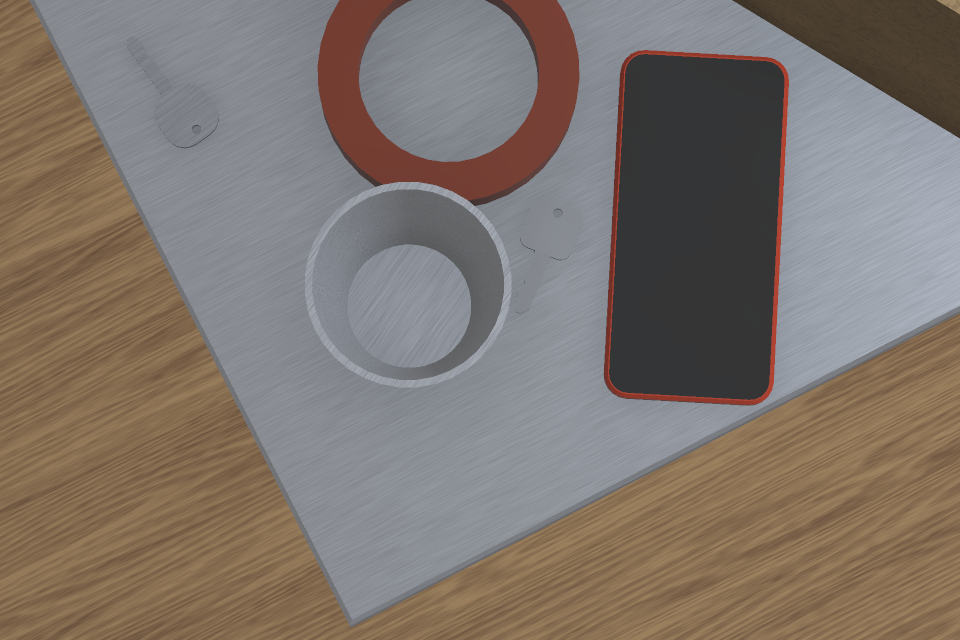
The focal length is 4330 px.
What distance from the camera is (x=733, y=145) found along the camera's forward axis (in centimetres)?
183.0

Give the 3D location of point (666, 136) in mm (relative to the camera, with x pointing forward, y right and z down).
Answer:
(1830, 79, -78)

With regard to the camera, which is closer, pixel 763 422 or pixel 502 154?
pixel 502 154

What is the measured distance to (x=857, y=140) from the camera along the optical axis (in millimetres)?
1839

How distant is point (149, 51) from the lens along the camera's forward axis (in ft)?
6.034

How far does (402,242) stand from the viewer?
1.824m

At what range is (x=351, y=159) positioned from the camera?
1.813 m

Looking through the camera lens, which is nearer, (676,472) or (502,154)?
(502,154)

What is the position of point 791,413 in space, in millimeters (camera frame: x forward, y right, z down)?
(2561, 184, 55)

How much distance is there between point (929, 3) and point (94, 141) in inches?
40.13

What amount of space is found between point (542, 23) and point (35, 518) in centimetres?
82.3

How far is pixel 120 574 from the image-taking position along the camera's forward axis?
2.547 m

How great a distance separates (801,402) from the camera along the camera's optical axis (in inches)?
100.84

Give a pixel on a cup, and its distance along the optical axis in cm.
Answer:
(408, 284), 182.7 cm

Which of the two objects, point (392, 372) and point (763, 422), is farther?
point (763, 422)

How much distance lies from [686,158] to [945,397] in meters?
0.766

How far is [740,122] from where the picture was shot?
1.831 meters

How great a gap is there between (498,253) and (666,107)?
5.16 inches
